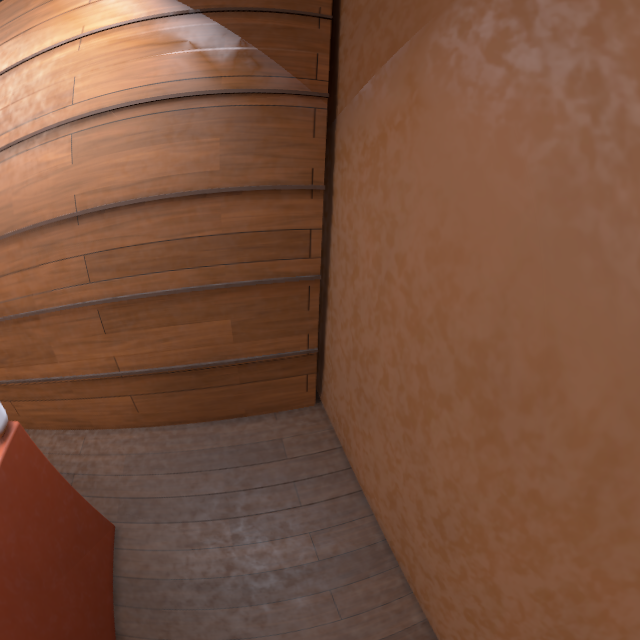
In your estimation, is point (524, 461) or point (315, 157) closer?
point (524, 461)

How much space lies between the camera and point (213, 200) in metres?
0.992

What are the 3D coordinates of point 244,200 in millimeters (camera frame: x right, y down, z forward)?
(-296, -469, 1031)

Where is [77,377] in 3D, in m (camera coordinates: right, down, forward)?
(-1.274, 0.302, 1.102)

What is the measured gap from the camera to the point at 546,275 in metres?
0.336

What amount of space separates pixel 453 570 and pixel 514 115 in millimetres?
1074

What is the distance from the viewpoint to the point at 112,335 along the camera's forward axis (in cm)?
109.7

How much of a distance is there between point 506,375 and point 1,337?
6.873 ft

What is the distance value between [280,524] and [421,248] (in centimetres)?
119.3

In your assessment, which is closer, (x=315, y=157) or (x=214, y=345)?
(x=315, y=157)

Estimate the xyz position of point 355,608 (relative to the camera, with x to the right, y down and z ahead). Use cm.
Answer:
(13.3, 108.3, 67.7)

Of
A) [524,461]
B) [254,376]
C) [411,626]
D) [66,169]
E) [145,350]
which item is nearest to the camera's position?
[524,461]

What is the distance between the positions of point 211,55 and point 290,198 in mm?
700

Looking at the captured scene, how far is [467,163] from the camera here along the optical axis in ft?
1.461

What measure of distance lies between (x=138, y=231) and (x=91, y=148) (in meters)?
0.420

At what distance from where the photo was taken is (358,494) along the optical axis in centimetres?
116.2

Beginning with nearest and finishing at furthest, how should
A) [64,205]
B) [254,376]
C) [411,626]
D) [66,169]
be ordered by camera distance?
[411,626], [66,169], [64,205], [254,376]

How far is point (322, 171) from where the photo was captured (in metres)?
1.062

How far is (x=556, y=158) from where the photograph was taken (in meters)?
0.267

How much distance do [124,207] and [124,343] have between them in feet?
2.066

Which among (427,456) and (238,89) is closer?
(427,456)

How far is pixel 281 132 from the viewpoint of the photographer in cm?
93.7

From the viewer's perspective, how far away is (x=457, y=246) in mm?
524
